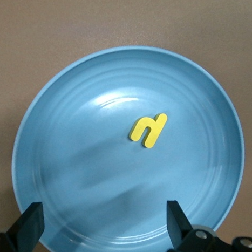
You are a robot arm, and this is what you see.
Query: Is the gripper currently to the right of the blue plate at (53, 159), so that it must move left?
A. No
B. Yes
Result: B
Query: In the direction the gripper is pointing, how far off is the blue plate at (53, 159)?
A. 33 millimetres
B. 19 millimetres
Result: B
